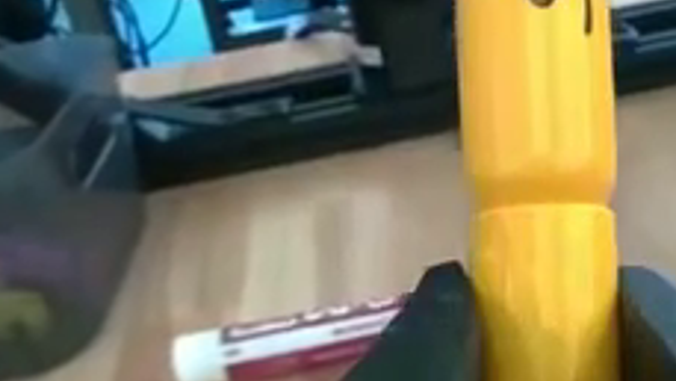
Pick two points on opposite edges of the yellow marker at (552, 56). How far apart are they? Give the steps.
Actual size ≈ 1.6 cm
Edges: (458, 61), (608, 54)
Size in pixels = √((608 - 458)² + (61 - 54)²) = 150 px
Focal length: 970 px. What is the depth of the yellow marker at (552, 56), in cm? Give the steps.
Distance from the camera = focal length · actual size / size in pixels = 970 · 1.6 / 150 = 10.3 cm
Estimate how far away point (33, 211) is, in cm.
31.5
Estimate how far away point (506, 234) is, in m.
0.10
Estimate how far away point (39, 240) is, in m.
0.32
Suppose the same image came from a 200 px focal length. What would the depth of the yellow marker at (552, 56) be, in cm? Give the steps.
Distance from the camera = focal length · actual size / size in pixels = 200 · 1.6 / 150 = 2.1 cm
